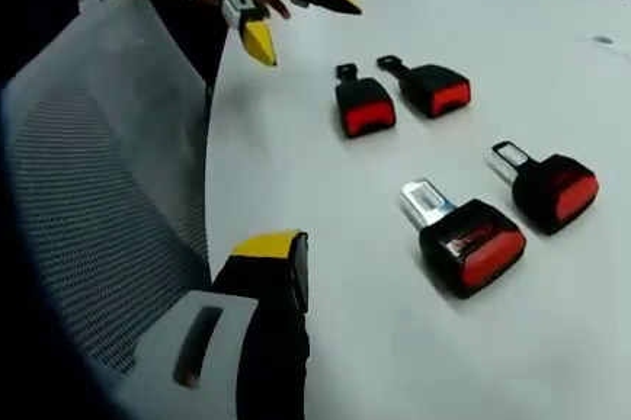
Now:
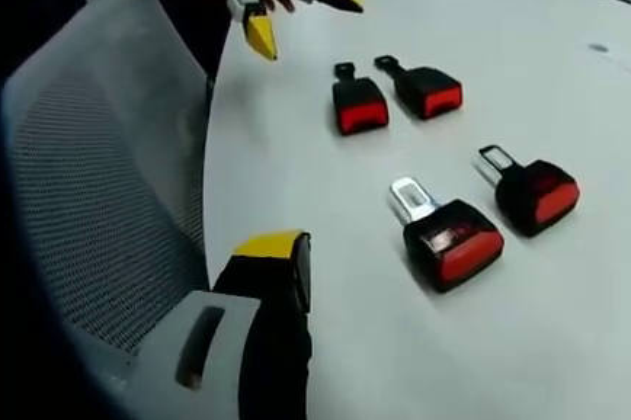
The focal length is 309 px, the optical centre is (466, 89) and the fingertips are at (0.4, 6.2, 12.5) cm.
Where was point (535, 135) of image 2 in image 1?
[547, 130]
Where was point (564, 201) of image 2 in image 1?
[584, 195]
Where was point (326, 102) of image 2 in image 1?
[330, 104]
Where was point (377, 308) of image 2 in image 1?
[394, 318]
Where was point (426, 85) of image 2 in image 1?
[432, 82]
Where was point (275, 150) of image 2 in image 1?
[277, 155]
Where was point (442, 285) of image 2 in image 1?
[464, 291]
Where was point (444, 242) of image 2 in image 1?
[465, 246]
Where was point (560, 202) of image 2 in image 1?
[580, 197]
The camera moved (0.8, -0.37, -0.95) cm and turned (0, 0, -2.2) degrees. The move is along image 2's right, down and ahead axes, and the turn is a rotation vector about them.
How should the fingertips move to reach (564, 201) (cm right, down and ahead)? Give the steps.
Same point in image 1: (584, 195)
Lens distortion: too large to triangulate
Estimated depth ≈ 20.3 cm
Right of the camera ≈ 7.0 cm
Down from the camera ≈ 8.0 cm
Offset = (right, down, depth) − fingertips = (7.0, 8.0, 20.3) − (0.4, 6.2, 12.5) = (6.6, 1.8, 7.8) cm
Between the fingers? no
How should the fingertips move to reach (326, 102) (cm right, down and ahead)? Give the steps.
Same point in image 1: (330, 104)
Lens distortion: small
Without the rotation = (330, 104) rotated by (0, 0, 2.2) degrees = (330, 99)
Disparity in x = 330 − 326 = 4 px, too small to triangulate
Estimated depth ≈ 32.3 cm
Right of the camera ≈ -15.8 cm
Down from the camera ≈ 1.5 cm
Offset = (right, down, depth) − fingertips = (-15.8, 1.5, 32.3) − (0.4, 6.2, 12.5) = (-16.2, -4.7, 19.8) cm
Between the fingers? no
